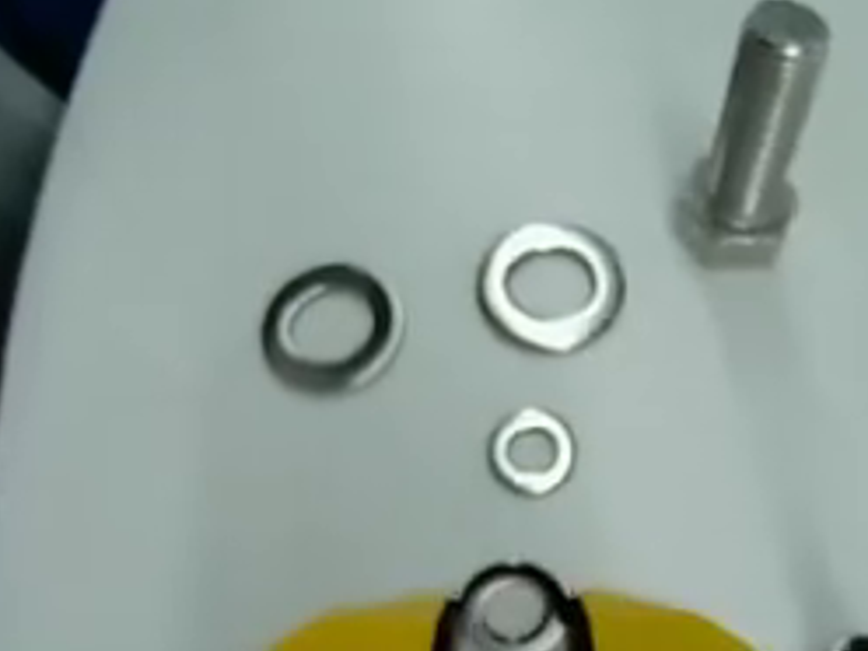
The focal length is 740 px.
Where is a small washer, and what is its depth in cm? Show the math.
Location: (533, 484)
Edge pixels: (532, 407), (532, 495)
Size in pixels = 495 - 407 = 88 px
Physical size ≈ 2.0 cm
Distance = focal length * physical size / size in pixels = 740 * 2.0 / 88 = 16.8 cm
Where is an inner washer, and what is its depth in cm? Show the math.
Location: (572, 330)
Edge pixels: (481, 288), (621, 288)
Size in pixels = 621 - 481 = 140 px
Physical size ≈ 3.5 cm
Distance = focal length * physical size / size in pixels = 740 * 3.5 / 140 = 18.5 cm
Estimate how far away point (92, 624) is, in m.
0.140
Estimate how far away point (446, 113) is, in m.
0.222
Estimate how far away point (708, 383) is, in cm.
16.6
